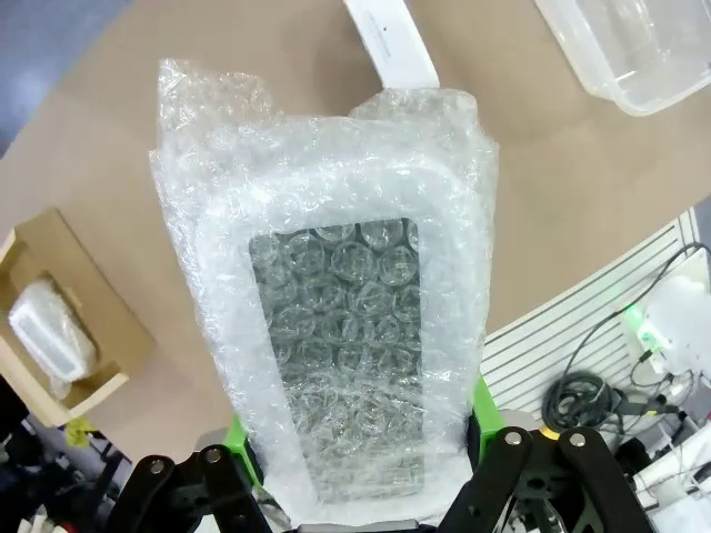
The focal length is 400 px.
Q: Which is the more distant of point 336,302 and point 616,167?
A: Point 616,167.
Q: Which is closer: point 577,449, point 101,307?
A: Point 577,449.
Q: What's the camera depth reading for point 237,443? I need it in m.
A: 0.110m.
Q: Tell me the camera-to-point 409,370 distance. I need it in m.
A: 0.106m.
